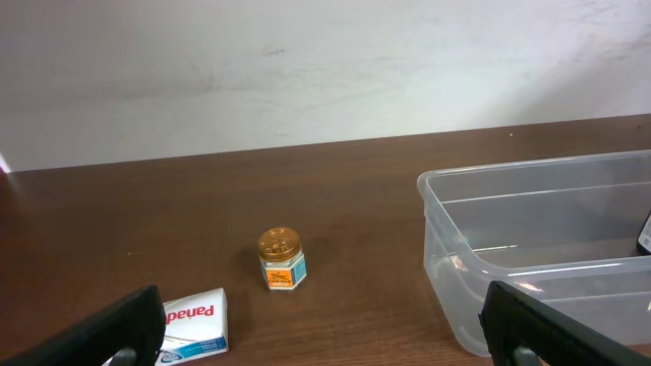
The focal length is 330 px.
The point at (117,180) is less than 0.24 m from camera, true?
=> No.
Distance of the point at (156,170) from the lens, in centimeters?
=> 57.3 cm.
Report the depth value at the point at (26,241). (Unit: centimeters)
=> 41.8 cm.
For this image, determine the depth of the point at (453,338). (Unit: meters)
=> 0.263 m.
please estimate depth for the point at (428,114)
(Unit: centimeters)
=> 61.3 cm.
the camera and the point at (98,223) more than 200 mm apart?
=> Yes.
